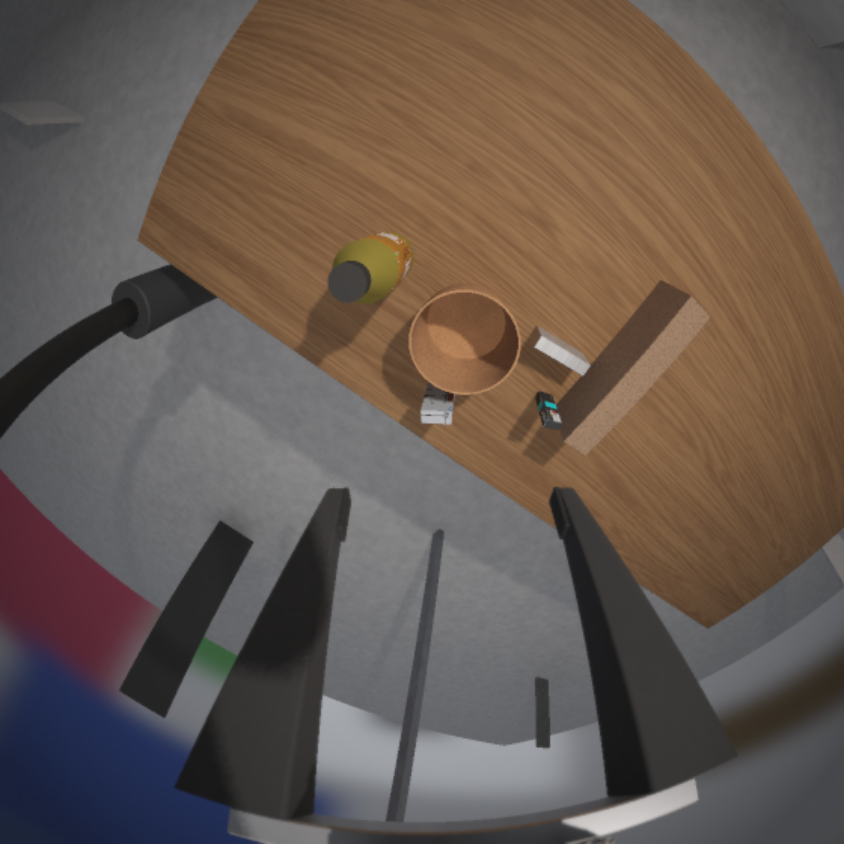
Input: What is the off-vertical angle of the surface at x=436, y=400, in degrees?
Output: 0°.
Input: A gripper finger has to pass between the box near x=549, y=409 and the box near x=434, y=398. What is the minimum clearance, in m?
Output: 0.097 m.
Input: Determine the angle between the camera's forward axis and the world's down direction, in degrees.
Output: 32°.
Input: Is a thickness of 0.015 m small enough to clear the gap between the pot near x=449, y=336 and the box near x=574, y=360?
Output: Yes.
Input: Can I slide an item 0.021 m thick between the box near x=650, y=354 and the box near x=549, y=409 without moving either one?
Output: No.
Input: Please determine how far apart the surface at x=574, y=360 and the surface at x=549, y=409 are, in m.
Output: 0.061 m.
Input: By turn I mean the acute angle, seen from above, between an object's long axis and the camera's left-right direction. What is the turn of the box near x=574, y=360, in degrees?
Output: 26°.
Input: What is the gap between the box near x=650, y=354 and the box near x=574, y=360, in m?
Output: 0.016 m.
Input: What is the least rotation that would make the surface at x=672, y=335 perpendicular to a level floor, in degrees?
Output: 89°.
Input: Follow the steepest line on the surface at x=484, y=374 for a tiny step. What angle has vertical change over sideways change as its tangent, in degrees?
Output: 85°.
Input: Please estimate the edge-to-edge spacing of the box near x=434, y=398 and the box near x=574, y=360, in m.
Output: 0.103 m.
